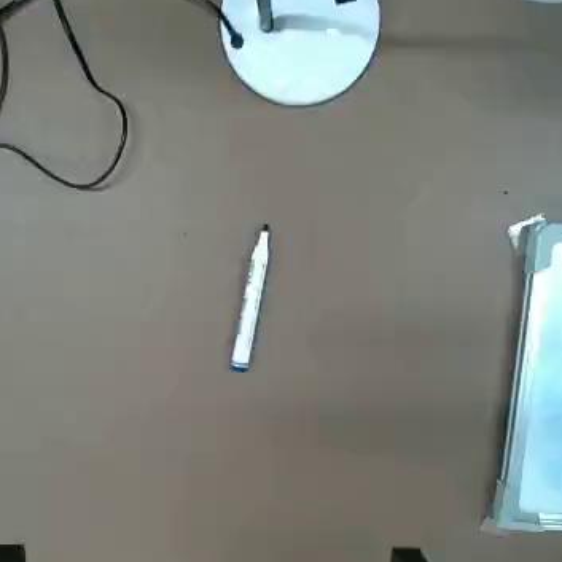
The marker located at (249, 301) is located 426 mm from the end effector's fingertips.
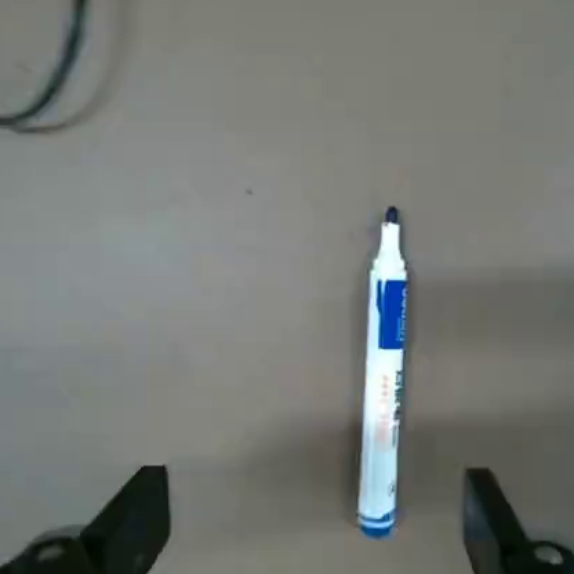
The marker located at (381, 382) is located 70 mm from the end effector's fingertips.
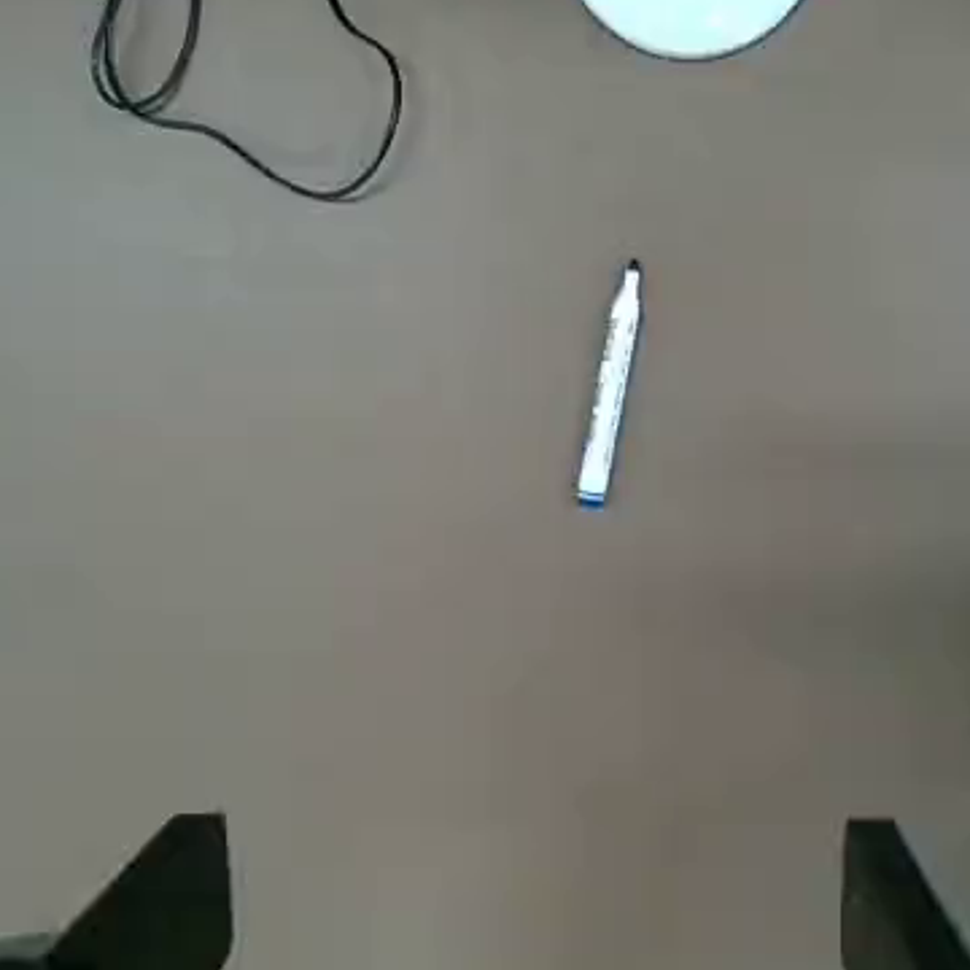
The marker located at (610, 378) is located 432 mm from the end effector's fingertips.
